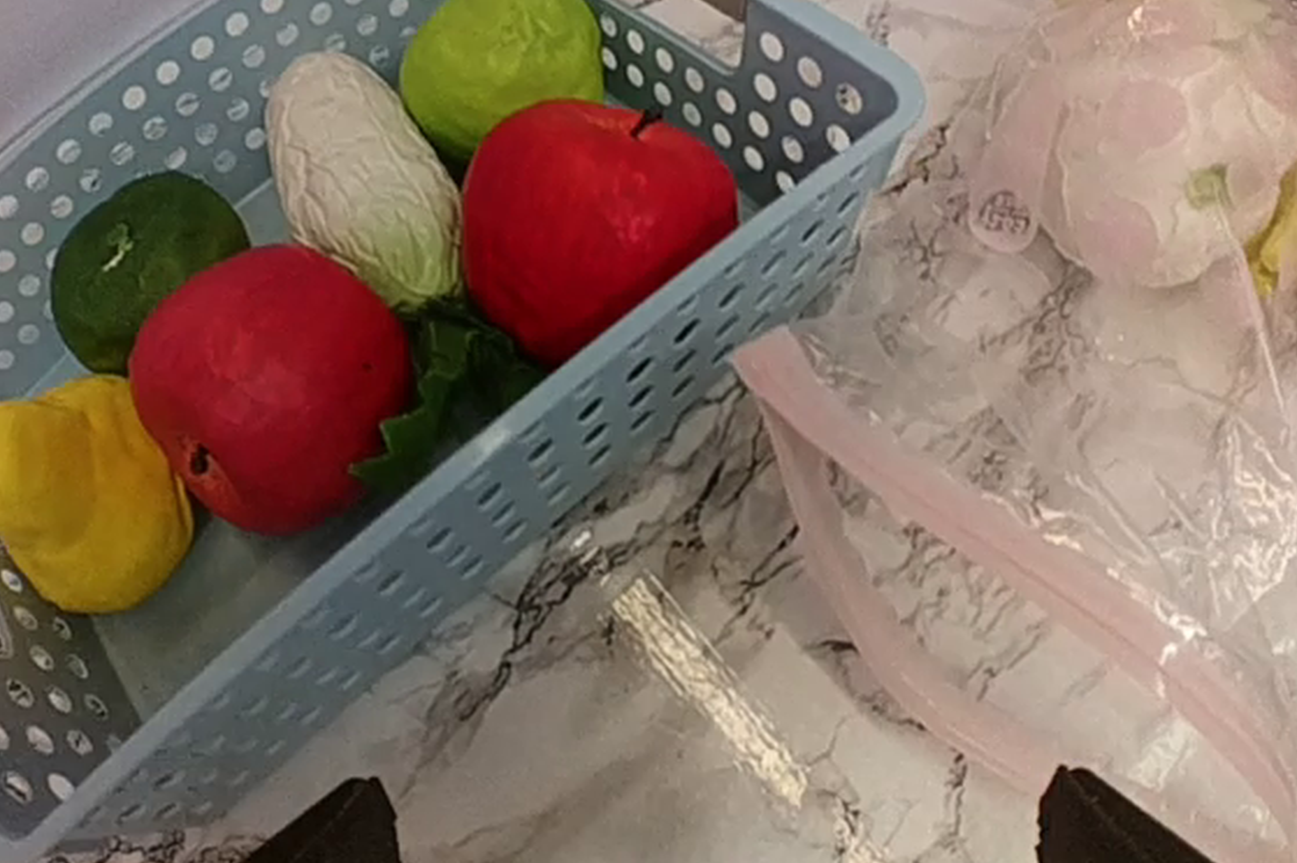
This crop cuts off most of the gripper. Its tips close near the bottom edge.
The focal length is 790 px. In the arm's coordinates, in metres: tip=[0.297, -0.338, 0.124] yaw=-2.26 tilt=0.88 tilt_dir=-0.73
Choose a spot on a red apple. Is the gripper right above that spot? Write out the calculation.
Red apple: at (590, 198)
Spot straight below the gripper: (704, 806)
Gap right in the image ≈ -0.026 m
Gap up in the image ≈ 0.131 m
Image right, in the arm's axes = (cos(yaw), sin(yaw)) = (cos(-2.26), sin(-2.26)) = (-0.636, -0.772)
Image up, in the arm's axes = (-sin(yaw), cos(yaw)) = (0.772, -0.636)
Move = gap right × image right + gap up × image up = -0.026 × (-0.636, -0.772) + 0.131 × (0.772, -0.636) = (0.118, -0.063) m
Target = tip + move = (0.297, -0.338) + (0.118, -0.063) = (0.415, -0.401) m
Length of the move = √(0.118² + (-0.063)²) = 0.134 m
Lined up (within 0.02 m)? 0.134 ≥ 0.02, so no
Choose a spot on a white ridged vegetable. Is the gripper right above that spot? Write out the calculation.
White ridged vegetable: at (367, 196)
Spot straight below the gripper: (704, 806)
Gap right in the image ≈ -0.096 m
Gap up in the image ≈ 0.157 m
Image right, in the arm's axes = (cos(yaw), sin(yaw)) = (cos(-2.26), sin(-2.26)) = (-0.636, -0.772)
Image up, in the arm's axes = (-sin(yaw), cos(yaw)) = (0.772, -0.636)
Move = gap right × image right + gap up × image up = -0.096 × (-0.636, -0.772) + 0.157 × (0.772, -0.636) = (0.182, -0.026) m
Target = tip + move = (0.297, -0.338) + (0.182, -0.026) = (0.479, -0.364) m
Length of the move = √(0.182² + (-0.026)²) = 0.184 m
Lined up (within 0.02 m)? 0.184 ≥ 0.02, so no
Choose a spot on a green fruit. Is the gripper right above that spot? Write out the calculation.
Green fruit: at (168, 226)
Spot straight below the gripper: (704, 806)
Gap right in the image ≈ -0.167 m
Gap up in the image ≈ 0.153 m
Image right, in the arm's axes = (cos(yaw), sin(yaw)) = (cos(-2.26), sin(-2.26)) = (-0.636, -0.772)
Image up, in the arm's axes = (-sin(yaw), cos(yaw)) = (0.772, -0.636)
Move = gap right × image right + gap up × image up = -0.167 × (-0.636, -0.772) + 0.153 × (0.772, -0.636) = (0.224, 0.032) m
Target = tip + move = (0.297, -0.338) + (0.224, 0.032) = (0.521, -0.306) m
Length of the move = √(0.224² + 0.032²) = 0.226 m
Lined up (within 0.02 m)? 0.226 ≥ 0.02, so no
